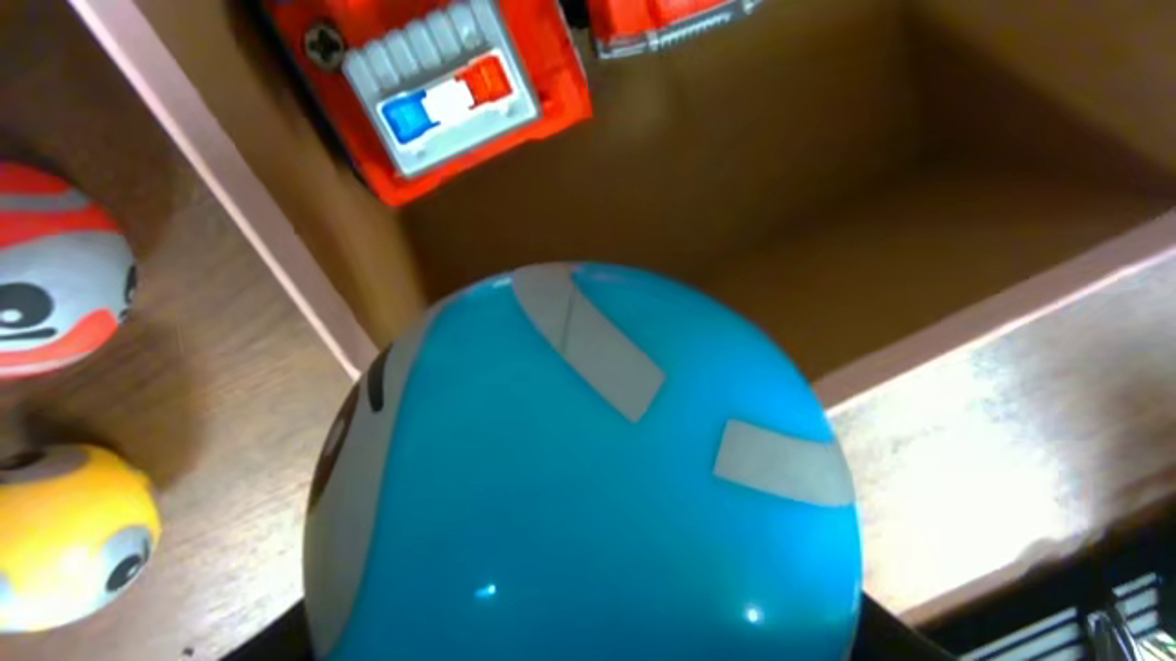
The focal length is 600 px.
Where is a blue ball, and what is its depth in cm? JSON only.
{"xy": [581, 492], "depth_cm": 5.7}
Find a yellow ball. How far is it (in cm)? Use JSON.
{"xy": [79, 531], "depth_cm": 18.3}
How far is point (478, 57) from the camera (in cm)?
11.2
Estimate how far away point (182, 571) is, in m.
0.245
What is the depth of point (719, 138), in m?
0.206
